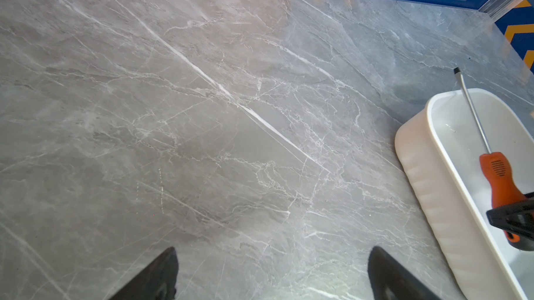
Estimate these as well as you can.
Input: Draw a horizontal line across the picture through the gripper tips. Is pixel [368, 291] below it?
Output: Yes.
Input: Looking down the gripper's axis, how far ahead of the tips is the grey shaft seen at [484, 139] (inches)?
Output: 7.0 inches along the approach axis.
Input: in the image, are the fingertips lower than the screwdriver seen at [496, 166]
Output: Yes.
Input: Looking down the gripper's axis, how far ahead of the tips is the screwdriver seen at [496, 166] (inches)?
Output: 5.3 inches along the approach axis.
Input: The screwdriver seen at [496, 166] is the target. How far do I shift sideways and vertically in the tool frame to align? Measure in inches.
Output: It's 10.1 inches right and 1.4 inches down in the gripper's frame.
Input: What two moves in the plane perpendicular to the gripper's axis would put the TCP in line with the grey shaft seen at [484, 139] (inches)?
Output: The alignment correction needed for the grey shaft seen at [484, 139] in the end effector's frame is 10.9 inches right and 0.9 inches down.
